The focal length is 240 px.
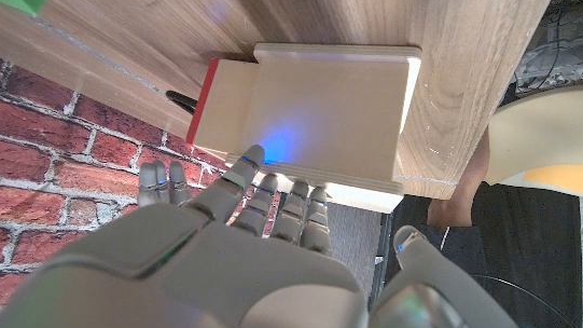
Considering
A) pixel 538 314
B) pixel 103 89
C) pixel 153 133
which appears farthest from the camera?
pixel 538 314

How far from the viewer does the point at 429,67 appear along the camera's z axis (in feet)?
0.68

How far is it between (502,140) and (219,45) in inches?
73.59

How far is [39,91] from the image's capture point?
0.52m

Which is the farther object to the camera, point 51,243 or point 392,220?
point 392,220

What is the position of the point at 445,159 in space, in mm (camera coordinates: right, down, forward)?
(269, -8, 393)

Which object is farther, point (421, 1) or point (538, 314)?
point (538, 314)

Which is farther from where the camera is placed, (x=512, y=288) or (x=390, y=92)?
(x=512, y=288)

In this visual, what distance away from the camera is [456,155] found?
0.37 m

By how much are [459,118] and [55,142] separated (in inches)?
28.59

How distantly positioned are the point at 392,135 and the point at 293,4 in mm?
118

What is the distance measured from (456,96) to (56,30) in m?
0.46

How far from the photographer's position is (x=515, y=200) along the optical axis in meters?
1.75

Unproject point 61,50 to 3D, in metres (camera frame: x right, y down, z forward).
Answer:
(-0.314, -0.143, 0.376)

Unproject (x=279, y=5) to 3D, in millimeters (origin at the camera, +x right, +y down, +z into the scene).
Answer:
(-8, -112, 194)

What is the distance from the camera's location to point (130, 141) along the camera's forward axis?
2.138ft

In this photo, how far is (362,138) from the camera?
0.17 metres

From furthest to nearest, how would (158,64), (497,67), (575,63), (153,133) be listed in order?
(575,63)
(153,133)
(158,64)
(497,67)

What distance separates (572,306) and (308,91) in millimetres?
2444

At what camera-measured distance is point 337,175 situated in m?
0.17

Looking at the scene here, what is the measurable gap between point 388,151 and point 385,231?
1.99 meters

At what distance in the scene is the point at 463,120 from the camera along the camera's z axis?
26.9cm

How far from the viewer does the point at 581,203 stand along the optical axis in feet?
5.11
